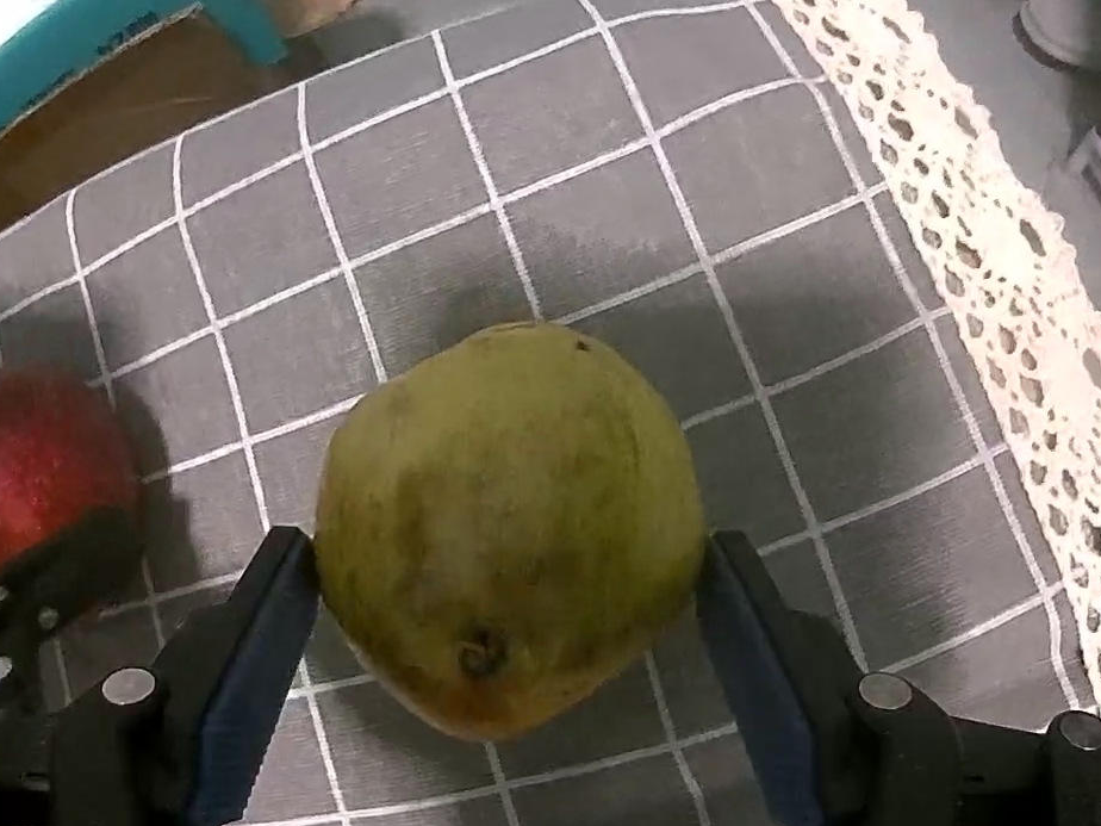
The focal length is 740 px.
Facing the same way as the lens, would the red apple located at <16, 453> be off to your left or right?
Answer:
Left.
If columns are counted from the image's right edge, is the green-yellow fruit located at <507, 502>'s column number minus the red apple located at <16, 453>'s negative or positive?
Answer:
Negative.
